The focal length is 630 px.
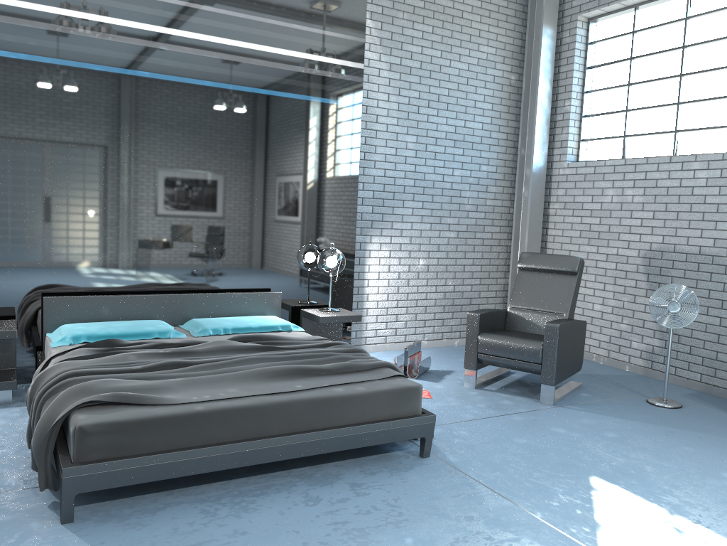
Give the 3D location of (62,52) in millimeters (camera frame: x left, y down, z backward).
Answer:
(2166, -1585, -4526)

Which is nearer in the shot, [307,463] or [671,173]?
[307,463]

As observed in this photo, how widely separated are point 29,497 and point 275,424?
1153 millimetres

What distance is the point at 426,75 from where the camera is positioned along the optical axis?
20.5 ft

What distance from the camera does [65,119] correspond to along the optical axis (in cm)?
458

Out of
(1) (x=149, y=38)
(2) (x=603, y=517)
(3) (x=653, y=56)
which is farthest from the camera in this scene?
(3) (x=653, y=56)

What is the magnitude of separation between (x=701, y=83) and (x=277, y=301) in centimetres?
419

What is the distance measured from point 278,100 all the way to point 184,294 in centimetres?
182

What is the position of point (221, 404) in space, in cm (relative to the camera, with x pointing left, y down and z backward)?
(68, 63, -303)

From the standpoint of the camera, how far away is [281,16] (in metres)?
5.30

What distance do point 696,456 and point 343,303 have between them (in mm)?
3131

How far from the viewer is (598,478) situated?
135 inches

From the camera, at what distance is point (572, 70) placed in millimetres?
6559

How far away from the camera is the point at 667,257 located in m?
5.64

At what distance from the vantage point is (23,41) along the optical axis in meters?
4.40

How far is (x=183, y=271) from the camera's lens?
5.12 m

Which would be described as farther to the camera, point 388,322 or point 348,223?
point 388,322

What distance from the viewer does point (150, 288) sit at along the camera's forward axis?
501 centimetres

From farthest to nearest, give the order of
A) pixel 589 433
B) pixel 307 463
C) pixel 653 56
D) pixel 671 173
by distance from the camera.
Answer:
1. pixel 653 56
2. pixel 671 173
3. pixel 589 433
4. pixel 307 463

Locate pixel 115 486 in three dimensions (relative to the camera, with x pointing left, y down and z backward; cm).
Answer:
(108, 93, -273)

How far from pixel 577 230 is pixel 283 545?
493 cm

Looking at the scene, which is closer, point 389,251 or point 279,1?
point 279,1

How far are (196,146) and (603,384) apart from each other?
13.0ft
